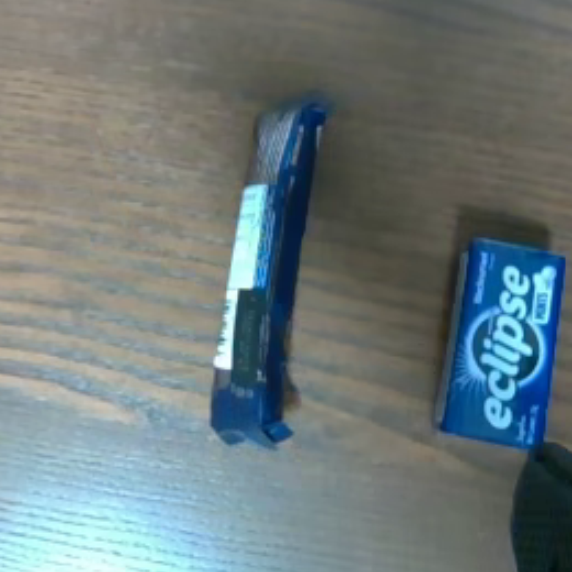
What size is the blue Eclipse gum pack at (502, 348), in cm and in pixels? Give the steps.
Physical size ~ 7.6 cm
Edges: (486, 441), (520, 246)
Size in the image = sqrt((520 - 486)**2 + (441 - 246)**2) = 198 px
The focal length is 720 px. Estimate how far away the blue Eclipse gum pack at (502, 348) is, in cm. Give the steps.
Depth = focal length * physical size / size in the image = 720 * 7.6 / 198 = 27.6 cm
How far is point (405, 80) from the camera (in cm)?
32.0
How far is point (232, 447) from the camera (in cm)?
28.8
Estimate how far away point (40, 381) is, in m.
0.292
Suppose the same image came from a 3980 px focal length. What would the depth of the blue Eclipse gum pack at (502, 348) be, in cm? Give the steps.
Depth = focal length * physical size / size in the image = 3980 * 7.6 / 198 = 152.8 cm
